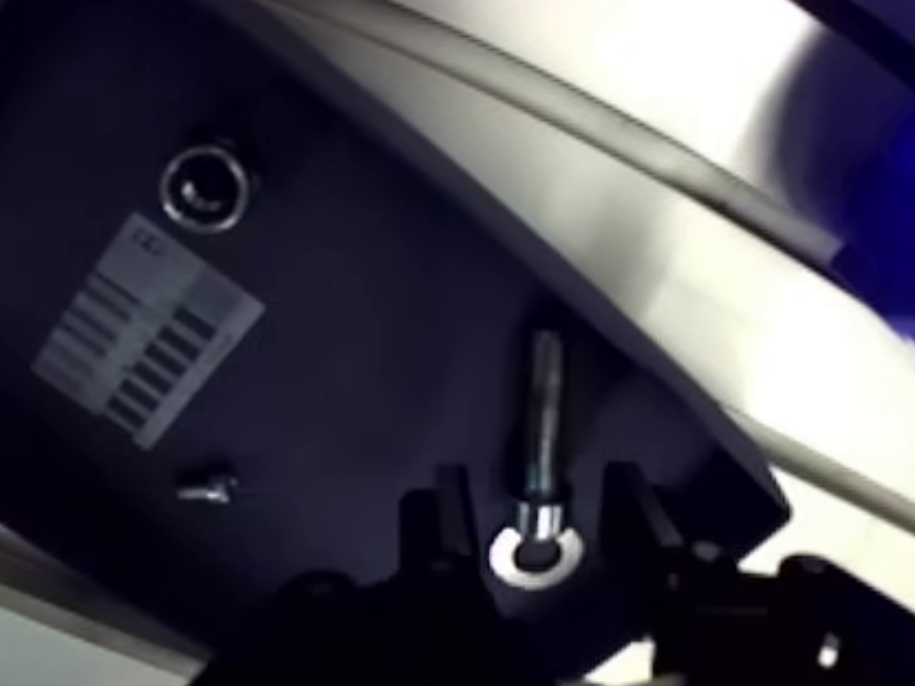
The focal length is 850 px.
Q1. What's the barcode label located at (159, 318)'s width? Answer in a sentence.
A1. It measures about 3.6 centimeters.

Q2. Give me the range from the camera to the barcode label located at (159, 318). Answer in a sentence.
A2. Its depth is about 18.4 centimeters.

